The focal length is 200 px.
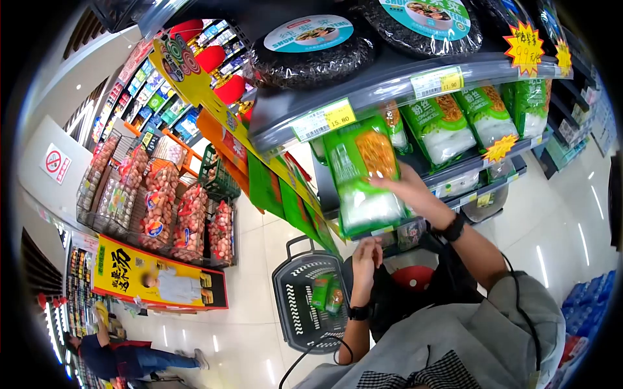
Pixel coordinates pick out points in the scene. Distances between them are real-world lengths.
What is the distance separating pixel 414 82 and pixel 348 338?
0.526 m

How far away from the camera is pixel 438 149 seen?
415 mm

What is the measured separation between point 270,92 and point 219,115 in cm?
14.1

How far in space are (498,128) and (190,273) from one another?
6.166 feet

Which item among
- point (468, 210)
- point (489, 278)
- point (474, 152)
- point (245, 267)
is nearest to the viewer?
point (489, 278)

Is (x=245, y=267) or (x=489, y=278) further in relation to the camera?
(x=245, y=267)

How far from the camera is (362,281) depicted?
413 mm

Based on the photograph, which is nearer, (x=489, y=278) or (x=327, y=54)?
(x=327, y=54)

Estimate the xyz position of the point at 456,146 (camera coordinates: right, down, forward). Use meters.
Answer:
(0.338, -0.138, 0.402)

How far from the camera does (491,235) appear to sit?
1.016 m

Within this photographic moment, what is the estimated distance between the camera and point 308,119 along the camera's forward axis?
0.253 metres

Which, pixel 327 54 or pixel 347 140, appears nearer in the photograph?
pixel 327 54

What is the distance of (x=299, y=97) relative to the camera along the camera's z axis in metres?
0.269

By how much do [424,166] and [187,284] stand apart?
160.2 cm

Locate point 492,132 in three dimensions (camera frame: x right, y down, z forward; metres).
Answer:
(0.456, -0.183, 0.358)

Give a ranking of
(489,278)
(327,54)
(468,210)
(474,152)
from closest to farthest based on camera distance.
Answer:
(327,54) → (489,278) → (474,152) → (468,210)

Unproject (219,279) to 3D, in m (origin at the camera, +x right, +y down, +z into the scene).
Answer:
(-0.913, 0.700, 1.525)

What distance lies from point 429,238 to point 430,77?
0.942 ft

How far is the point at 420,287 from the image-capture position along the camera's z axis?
2.177 ft

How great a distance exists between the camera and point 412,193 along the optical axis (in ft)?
1.044

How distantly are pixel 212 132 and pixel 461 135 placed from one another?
0.527 m

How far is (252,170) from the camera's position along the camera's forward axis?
25.7 cm

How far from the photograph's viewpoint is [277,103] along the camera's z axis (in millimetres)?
292
